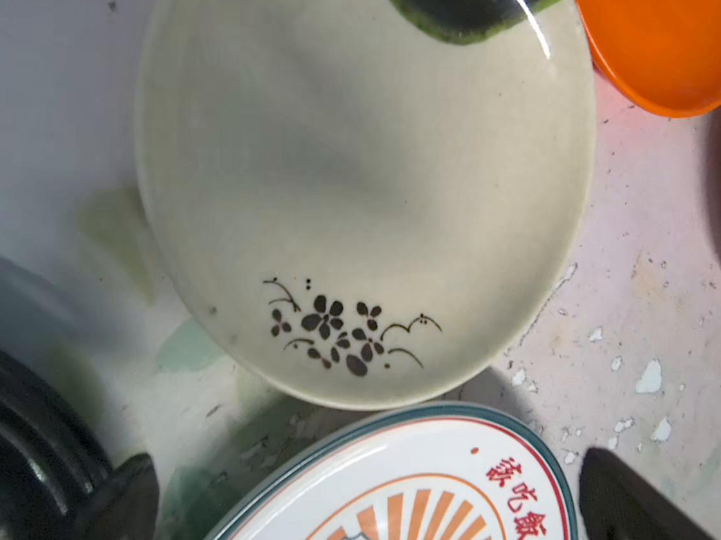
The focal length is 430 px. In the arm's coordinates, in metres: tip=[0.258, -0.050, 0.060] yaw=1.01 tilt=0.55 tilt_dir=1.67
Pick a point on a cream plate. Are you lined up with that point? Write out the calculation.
Cream plate: pixel (364, 121)
Going straight down, the gripper lands at: (309, 393)
Gap right in the picture ≈ 0.026 m
Gap up in the picture ≈ 0.074 m
Picture right, in the arm's axes = (cos(yaw), sin(yaw)) = (cos(1.01), sin(1.01)) = (0.532, 0.847)
Picture up, in the arm's axes = (-sin(yaw), cos(yaw)) = (-0.847, 0.532)
Move = gap right * picture right + gap up * picture up = 0.026 * (0.532, 0.847) + 0.074 * (-0.847, 0.532) = (-0.049, 0.061) m
Goal = tip + move = (0.258, -0.050) + (-0.049, 0.061) = (0.209, 0.011) m
Distance to move = sqrt((-0.049)^2 + 0.061^2) = 0.078 m
Lined up (within 0.02 m)? 0.078 >= 0.02, so no
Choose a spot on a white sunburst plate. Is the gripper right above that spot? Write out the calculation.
White sunburst plate: pixel (437, 485)
Going straight down, the gripper lands at: (309, 393)
Gap right in the picture ≈ 0.057 m
Gap up in the picture ≈ -0.057 m
Picture right, in the arm's axes = (cos(yaw), sin(yaw)) = (cos(1.01), sin(1.01)) = (0.532, 0.847)
Picture up, in the arm's axes = (-sin(yaw), cos(yaw)) = (-0.847, 0.532)
Move = gap right * picture right + gap up * picture up = 0.057 * (0.532, 0.847) + (-0.057) * (-0.847, 0.532) = (0.079, 0.018) m
Goal = tip + move = (0.258, -0.050) + (0.079, 0.018) = (0.337, -0.032) m
Distance to move = sqrt(0.079^2 + 0.018^2) = 0.081 m
Lined up (within 0.02 m)? 0.081 >= 0.02, so no
